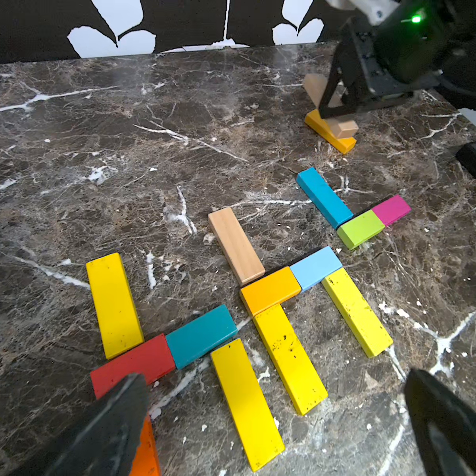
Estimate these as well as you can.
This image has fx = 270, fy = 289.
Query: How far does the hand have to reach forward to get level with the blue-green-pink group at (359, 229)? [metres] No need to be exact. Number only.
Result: 0.25
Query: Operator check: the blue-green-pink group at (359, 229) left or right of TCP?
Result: right
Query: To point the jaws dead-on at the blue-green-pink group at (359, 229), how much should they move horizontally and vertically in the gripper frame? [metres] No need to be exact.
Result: right by 0.11, down by 0.07
